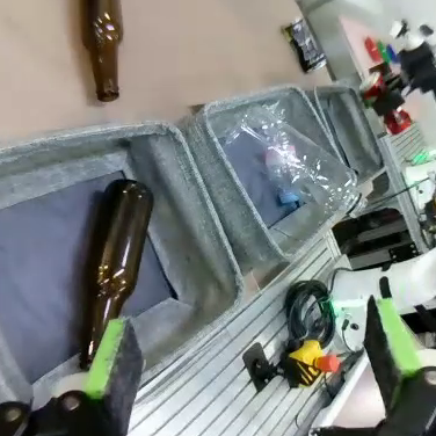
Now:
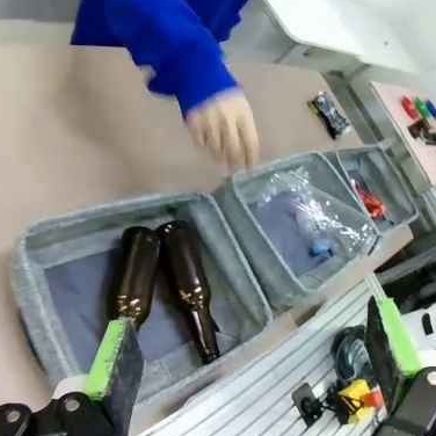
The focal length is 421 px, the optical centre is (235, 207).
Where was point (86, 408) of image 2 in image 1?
on the gripper
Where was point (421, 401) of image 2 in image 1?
on the gripper
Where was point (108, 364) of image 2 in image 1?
on the gripper
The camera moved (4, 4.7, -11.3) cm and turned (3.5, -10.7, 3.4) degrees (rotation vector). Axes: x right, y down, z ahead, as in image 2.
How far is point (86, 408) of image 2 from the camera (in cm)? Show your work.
Match in image 1: it moves with the camera, so can't triangulate
Depth by eye ≈ 9.1 cm
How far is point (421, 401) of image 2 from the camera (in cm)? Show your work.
Match in image 1: it moves with the camera, so can't triangulate
Depth by eye ≈ 8.3 cm
